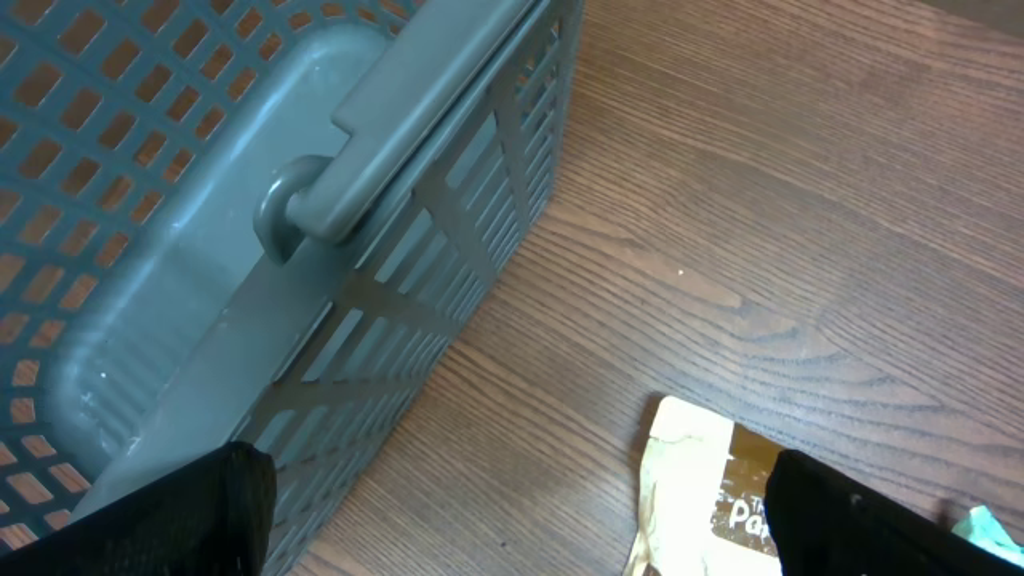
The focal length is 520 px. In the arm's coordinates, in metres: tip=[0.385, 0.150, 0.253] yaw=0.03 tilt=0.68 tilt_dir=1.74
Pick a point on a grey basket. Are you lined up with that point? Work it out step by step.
Grey basket: pixel (212, 125)
Going straight down, the gripper lands at: (554, 423)
Offset right in the image ≈ -0.243 m
Offset up in the image ≈ 0.207 m
Image right, in the arm's axes = (cos(yaw), sin(yaw)) = (cos(0.03), sin(0.03)) = (1.000, 0.030)
Image up, in the arm's axes = (-sin(yaw), cos(yaw)) = (-0.030, 1.000)
Move = offset right × image right + offset up × image up = -0.243 × (1.000, 0.030) + 0.207 × (-0.030, 1.000) = (-0.249, 0.200) m
Target = tip + move = (0.385, 0.150) + (-0.249, 0.200) = (0.136, 0.350) m
Distance to move = √((-0.249)² + 0.200²) = 0.319 m
Lined up (within 0.02 m)? 0.319 ≥ 0.02, so no
